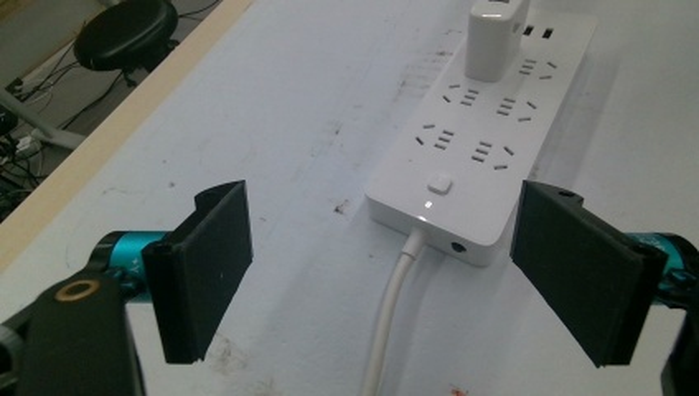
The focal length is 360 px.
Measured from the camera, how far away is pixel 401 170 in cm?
22.7

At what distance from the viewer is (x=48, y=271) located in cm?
28.3

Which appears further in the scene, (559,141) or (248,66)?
(248,66)

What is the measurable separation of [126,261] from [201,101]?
32.1cm

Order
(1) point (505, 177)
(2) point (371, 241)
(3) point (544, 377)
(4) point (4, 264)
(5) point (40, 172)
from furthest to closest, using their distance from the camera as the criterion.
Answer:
(5) point (40, 172), (4) point (4, 264), (2) point (371, 241), (1) point (505, 177), (3) point (544, 377)

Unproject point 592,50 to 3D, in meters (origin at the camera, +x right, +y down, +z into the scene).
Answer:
(0.198, -0.120, 0.289)

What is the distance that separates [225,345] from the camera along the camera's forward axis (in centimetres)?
22.0

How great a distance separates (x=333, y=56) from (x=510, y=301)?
0.272 meters

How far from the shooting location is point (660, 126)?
0.240 meters

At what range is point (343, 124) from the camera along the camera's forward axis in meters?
0.301

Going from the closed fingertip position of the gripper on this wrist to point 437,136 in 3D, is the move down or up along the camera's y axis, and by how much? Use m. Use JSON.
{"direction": "up", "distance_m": 0.049}

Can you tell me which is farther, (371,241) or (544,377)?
(371,241)

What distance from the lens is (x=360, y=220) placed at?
0.249 m

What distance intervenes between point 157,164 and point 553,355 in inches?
13.10

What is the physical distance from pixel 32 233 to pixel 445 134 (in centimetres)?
37.8

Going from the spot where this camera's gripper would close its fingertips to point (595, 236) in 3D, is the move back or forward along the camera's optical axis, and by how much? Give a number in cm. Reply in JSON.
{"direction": "back", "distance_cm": 3.8}

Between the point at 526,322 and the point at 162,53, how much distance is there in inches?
46.46

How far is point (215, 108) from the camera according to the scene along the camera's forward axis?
0.351 m

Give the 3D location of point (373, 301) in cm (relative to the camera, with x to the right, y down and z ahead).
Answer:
(1.4, 6.2, 21.7)

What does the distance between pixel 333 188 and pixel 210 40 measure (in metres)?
0.296

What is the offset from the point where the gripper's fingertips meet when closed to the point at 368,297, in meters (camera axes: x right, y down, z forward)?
(0.002, 0.053, 0.105)

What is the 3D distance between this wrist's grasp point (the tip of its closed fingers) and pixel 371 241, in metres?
0.127

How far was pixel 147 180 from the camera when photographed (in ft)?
1.035

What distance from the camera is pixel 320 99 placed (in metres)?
0.325

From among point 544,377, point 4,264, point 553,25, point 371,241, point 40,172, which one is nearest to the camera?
point 544,377

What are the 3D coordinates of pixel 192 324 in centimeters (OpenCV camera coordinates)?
(-3.2, 2.6, 7.2)

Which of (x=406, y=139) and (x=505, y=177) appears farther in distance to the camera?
(x=406, y=139)
